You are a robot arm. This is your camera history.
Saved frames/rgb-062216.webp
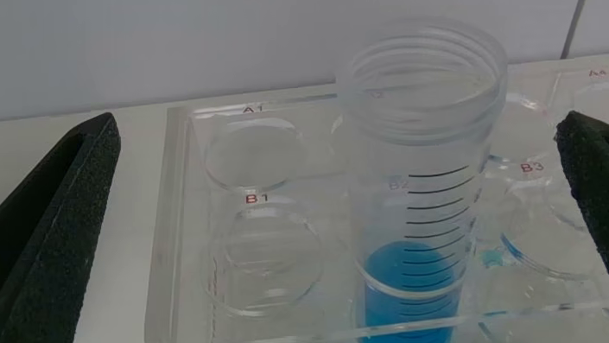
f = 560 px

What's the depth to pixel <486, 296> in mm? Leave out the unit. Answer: 211
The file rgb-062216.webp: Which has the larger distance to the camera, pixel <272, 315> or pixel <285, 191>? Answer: pixel <285, 191>
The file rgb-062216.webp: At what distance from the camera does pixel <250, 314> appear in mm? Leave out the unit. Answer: 209
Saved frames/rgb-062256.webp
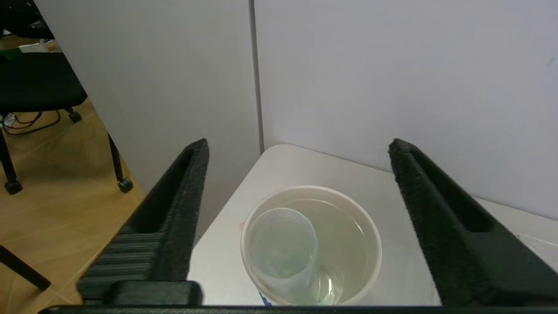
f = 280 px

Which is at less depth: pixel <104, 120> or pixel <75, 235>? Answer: pixel <104, 120>
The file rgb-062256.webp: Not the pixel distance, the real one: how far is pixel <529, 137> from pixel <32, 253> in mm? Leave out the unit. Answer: 1699
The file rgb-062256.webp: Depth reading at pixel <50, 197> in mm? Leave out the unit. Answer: 1454
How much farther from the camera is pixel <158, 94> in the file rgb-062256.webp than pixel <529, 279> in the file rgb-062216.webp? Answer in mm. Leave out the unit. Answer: 286
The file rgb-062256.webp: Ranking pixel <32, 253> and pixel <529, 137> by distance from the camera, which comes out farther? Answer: pixel <32, 253>
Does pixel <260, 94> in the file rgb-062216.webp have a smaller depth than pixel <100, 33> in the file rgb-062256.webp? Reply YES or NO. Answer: YES
